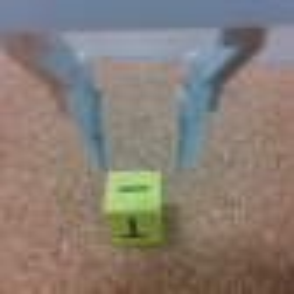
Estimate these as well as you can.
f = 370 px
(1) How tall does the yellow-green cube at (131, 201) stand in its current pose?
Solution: around 3.7cm
